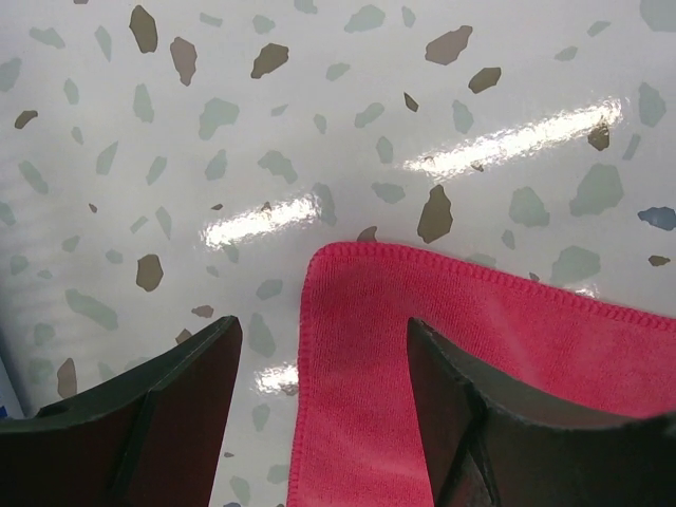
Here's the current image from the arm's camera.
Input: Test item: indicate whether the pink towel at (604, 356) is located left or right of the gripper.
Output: right
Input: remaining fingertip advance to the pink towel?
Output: 0.005 meters
